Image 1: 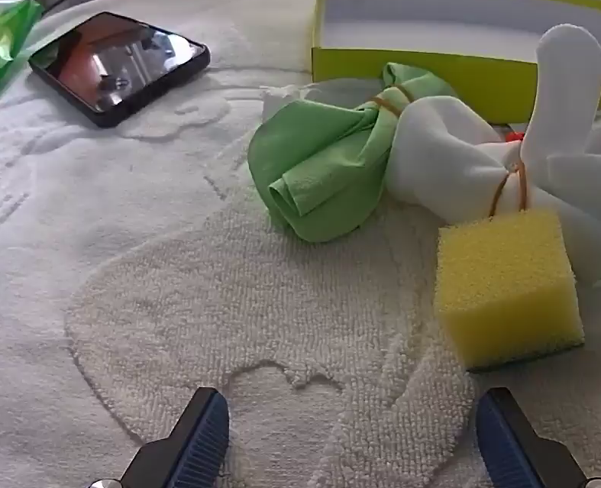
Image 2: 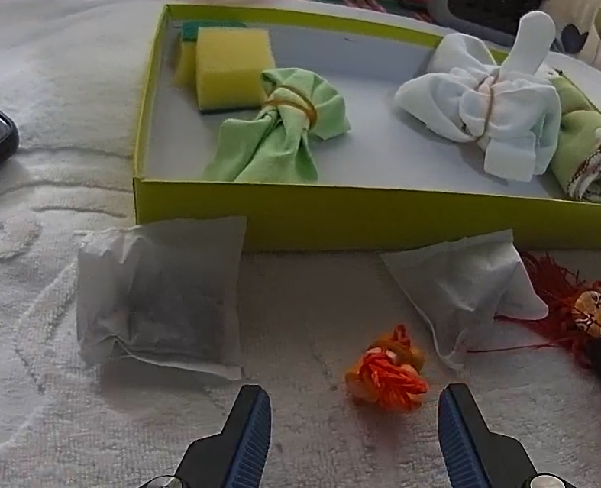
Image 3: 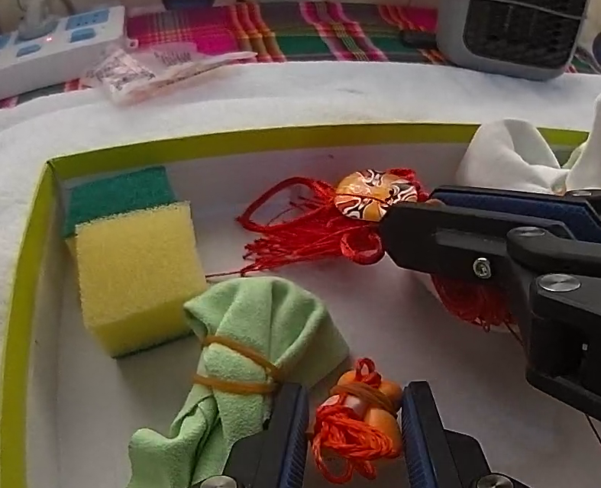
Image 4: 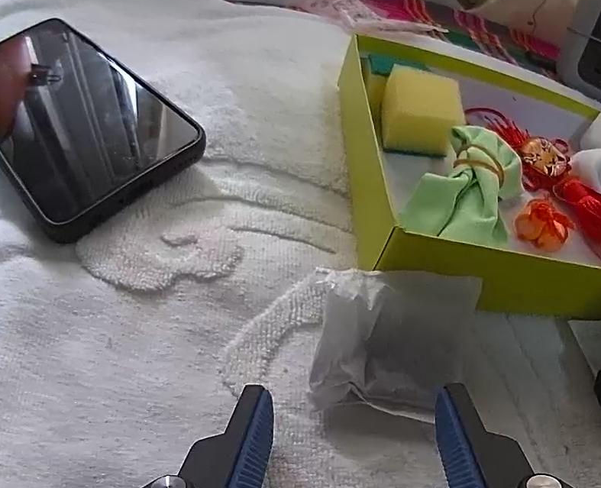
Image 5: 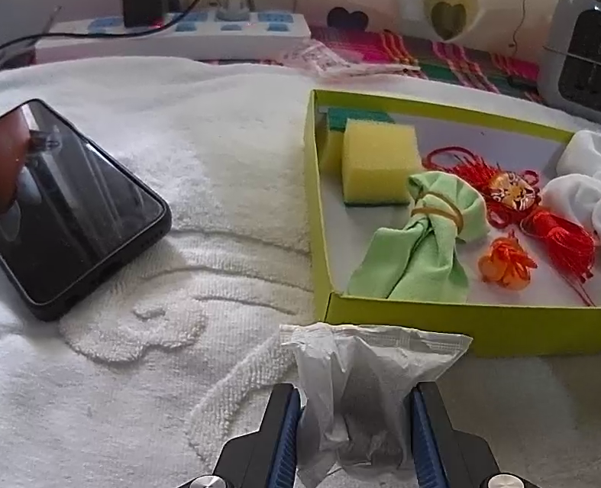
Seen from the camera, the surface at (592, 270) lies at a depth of 21.1 cm.
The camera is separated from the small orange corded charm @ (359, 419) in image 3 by 11.2 cm.
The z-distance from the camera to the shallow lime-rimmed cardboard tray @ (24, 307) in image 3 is 11.5 cm.
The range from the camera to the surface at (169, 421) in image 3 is 12.3 cm.
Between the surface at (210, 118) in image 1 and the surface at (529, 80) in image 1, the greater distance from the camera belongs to the surface at (210, 118) in image 1.
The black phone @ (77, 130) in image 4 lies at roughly 17.9 cm from the camera.
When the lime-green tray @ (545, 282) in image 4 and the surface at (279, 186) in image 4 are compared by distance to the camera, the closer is the lime-green tray @ (545, 282) in image 4.
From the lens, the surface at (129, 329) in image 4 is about 14.0 cm away.
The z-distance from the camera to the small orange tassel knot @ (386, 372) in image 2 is 12.9 cm.
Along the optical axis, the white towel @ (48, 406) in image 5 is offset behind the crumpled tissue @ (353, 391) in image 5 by 3.2 cm.
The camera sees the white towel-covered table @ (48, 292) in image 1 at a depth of 15.6 cm.
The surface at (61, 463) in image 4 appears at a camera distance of 10.8 cm.
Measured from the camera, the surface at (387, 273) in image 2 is 17.8 cm away.
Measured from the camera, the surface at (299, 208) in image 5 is 23.1 cm away.
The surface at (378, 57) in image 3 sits 32.8 cm from the camera.
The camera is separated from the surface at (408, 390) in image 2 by 12.2 cm.
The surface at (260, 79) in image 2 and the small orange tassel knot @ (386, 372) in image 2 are 14.1 cm apart.
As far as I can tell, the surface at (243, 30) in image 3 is 34.7 cm from the camera.
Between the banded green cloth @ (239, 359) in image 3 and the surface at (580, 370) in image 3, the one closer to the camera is the surface at (580, 370) in image 3.
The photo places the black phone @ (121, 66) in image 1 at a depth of 25.3 cm.
